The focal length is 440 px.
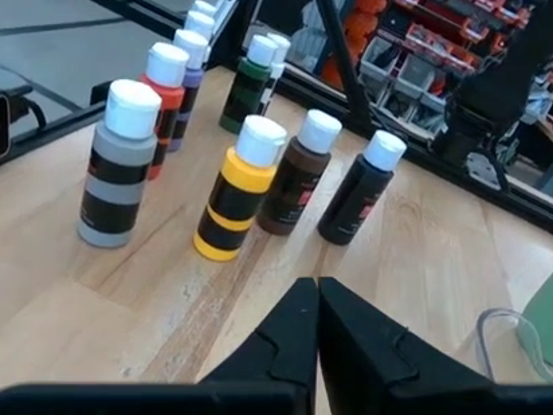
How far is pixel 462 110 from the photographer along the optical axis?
59.2 centimetres

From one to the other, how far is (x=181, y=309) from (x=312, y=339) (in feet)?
0.647

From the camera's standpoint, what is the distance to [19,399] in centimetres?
3.4

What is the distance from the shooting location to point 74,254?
0.255 m

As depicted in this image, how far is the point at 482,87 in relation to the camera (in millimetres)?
555

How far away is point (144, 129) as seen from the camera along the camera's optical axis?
0.763 feet

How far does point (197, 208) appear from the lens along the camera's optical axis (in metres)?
0.339

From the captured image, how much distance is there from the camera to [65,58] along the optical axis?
7.687 feet

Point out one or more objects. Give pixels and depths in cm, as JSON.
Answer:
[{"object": "grey bottle", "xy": [117, 167], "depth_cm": 23.6}, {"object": "yellow bottle", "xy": [236, 190], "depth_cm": 26.8}, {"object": "brown bottle", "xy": [297, 173], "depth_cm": 31.9}, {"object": "black bottle", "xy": [361, 188], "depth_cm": 35.0}]

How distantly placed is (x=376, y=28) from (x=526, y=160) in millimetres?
1944

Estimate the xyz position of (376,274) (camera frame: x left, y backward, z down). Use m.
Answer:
(-0.083, -0.364, 0.056)

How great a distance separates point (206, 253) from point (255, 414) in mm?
266

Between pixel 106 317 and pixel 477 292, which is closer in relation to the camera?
pixel 106 317

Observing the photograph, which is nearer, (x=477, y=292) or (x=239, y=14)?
(x=477, y=292)

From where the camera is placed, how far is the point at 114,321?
230 millimetres

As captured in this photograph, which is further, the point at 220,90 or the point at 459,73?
the point at 459,73

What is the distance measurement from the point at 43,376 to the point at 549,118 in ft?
7.436

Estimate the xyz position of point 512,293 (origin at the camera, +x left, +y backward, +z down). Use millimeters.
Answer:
(-234, -432, 85)
